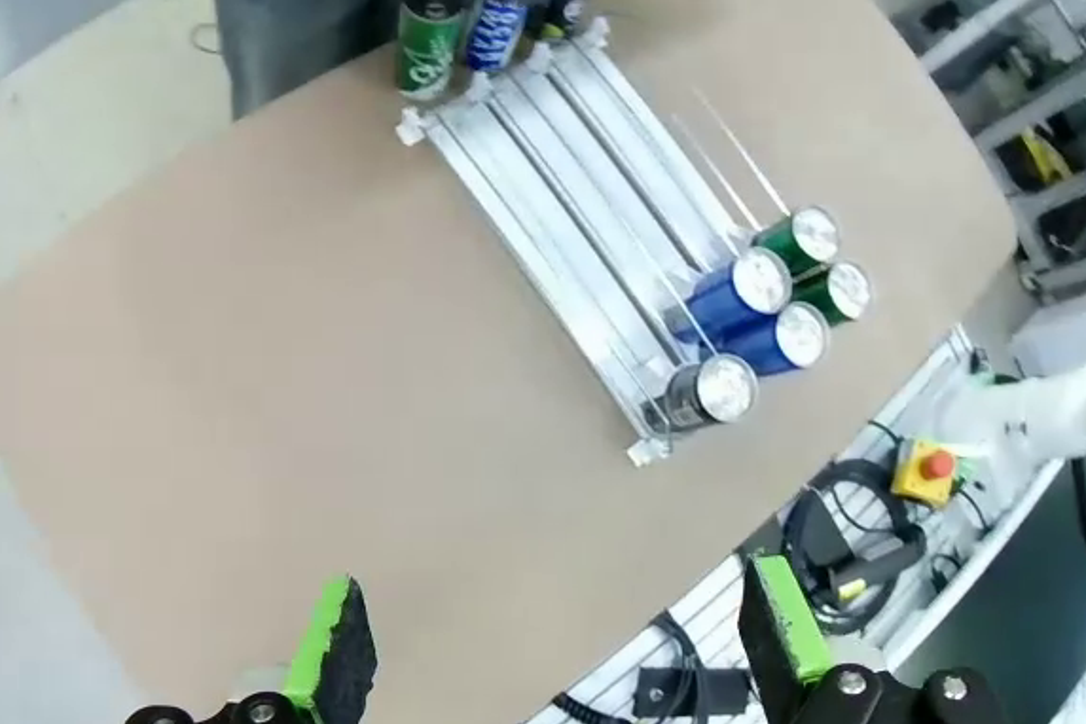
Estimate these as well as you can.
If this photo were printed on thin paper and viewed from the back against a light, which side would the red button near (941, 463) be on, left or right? left
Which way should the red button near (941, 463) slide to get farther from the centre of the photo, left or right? right
